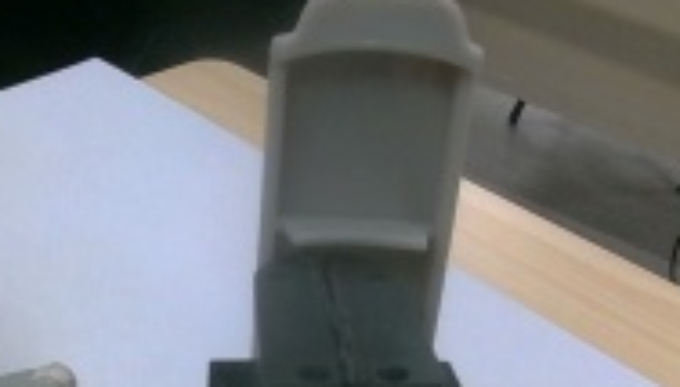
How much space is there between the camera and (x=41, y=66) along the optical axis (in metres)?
0.849

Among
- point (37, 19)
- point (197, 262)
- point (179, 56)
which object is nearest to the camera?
point (197, 262)

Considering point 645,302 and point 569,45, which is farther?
point 569,45

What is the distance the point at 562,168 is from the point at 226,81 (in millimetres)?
1449

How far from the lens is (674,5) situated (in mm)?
1321

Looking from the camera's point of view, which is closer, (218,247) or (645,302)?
(218,247)

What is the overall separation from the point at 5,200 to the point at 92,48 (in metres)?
0.581

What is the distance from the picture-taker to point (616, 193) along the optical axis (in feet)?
5.890

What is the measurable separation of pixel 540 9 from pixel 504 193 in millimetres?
441

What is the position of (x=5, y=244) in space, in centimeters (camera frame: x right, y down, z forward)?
(-14.9, 2.2, 33.5)

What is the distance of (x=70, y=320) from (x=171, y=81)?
0.869 feet

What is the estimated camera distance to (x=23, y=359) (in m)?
0.280

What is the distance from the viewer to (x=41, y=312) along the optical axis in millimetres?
302

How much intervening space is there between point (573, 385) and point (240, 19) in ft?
2.938

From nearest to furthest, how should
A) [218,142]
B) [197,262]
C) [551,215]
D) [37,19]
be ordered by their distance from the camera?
[197,262]
[218,142]
[37,19]
[551,215]

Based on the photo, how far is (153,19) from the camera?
3.172 feet

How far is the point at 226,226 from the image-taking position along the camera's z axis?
0.365m

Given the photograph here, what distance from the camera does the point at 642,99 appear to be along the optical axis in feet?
4.603

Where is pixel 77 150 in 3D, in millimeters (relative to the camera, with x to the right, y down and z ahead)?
(-138, -23, 406)

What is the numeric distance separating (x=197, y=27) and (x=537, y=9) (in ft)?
2.189

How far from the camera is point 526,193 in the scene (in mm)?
1753

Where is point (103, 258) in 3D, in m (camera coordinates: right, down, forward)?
(-0.104, 0.028, 0.335)

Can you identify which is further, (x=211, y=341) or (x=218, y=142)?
(x=218, y=142)
